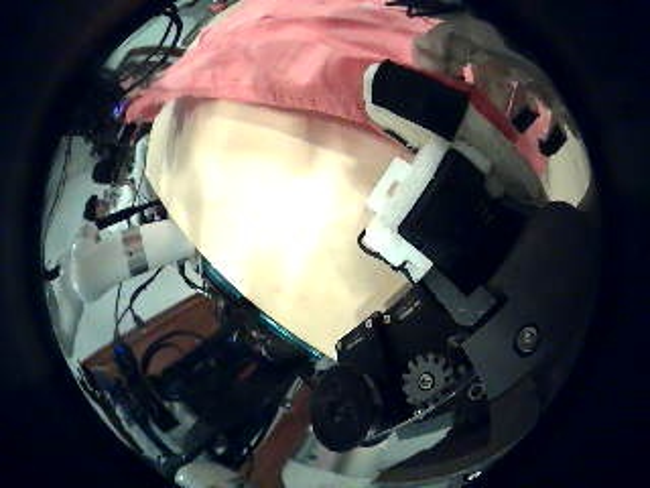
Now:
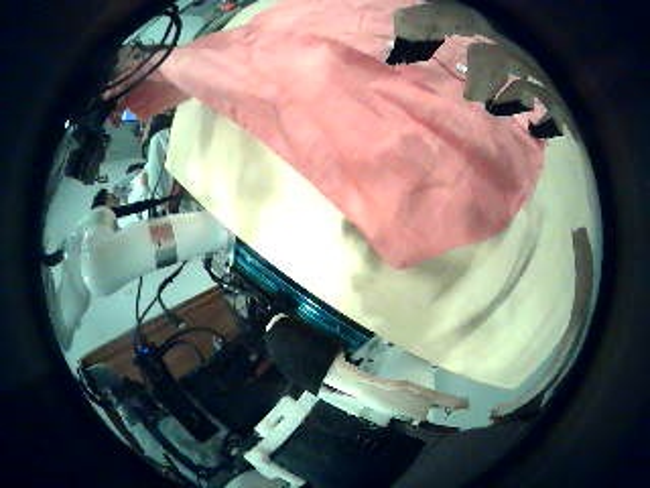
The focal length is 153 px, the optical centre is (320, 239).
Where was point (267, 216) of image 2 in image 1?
[209, 226]
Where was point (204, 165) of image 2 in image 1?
[168, 174]
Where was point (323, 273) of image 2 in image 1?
[258, 286]
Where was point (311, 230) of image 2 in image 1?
[242, 242]
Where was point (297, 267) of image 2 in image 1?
[237, 278]
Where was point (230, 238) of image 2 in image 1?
[195, 245]
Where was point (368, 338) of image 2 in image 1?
hidden
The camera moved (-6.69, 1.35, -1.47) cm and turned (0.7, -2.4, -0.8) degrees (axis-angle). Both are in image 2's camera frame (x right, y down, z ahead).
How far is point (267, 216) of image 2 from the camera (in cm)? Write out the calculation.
Same point in image 1: (209, 226)
Lens distortion: too large to triangulate
Depth by eye ≈ 19.5 cm
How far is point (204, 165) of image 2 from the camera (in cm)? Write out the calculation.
Same point in image 1: (168, 174)
Lens distortion: too large to triangulate
Depth by eye ≈ 24.1 cm
